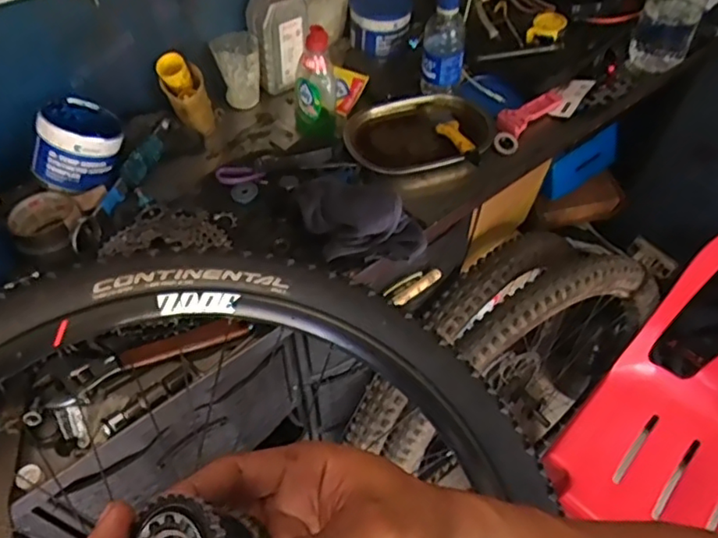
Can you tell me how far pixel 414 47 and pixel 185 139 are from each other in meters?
0.43

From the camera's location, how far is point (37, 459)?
60.8 centimetres

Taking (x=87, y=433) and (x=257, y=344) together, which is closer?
(x=87, y=433)

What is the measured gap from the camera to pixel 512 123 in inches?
35.41

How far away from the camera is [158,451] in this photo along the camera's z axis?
710 mm

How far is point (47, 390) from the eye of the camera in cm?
65.1

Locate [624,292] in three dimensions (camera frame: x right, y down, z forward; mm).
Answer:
(489, 44, 1086)

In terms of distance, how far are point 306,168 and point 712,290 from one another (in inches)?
33.76

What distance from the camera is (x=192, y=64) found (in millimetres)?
857

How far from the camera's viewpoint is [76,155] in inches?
29.19

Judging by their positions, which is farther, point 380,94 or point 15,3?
point 380,94

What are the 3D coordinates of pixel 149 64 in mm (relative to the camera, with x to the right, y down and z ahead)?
(-297, -291, 837)

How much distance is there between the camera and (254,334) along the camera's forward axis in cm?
69.9

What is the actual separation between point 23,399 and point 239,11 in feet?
1.98

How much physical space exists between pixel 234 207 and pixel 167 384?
270mm

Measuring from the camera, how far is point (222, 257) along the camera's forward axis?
0.63 m

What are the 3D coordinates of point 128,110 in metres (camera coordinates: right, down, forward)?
(-0.332, -0.229, 0.850)

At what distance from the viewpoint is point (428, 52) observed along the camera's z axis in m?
0.93

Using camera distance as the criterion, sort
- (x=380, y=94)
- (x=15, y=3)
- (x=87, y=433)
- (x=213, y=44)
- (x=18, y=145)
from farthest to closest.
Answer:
(x=380, y=94) → (x=213, y=44) → (x=18, y=145) → (x=15, y=3) → (x=87, y=433)

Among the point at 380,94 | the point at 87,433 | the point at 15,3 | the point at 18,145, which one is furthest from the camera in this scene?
the point at 380,94

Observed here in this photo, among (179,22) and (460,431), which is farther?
(179,22)

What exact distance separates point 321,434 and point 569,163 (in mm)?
783

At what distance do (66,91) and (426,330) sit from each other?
1.858 ft
